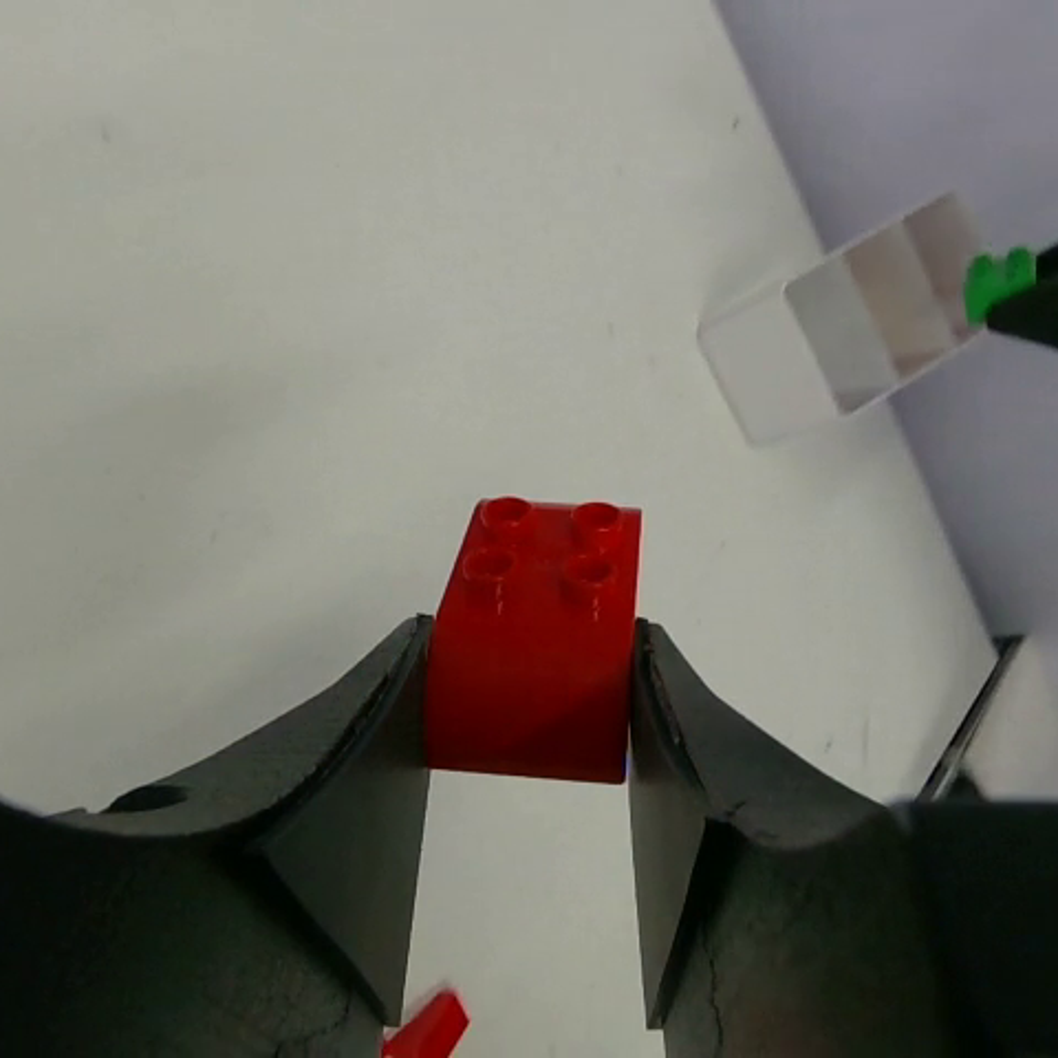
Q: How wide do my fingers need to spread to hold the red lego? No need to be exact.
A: 30 mm.
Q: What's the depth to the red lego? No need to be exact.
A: 132 mm.
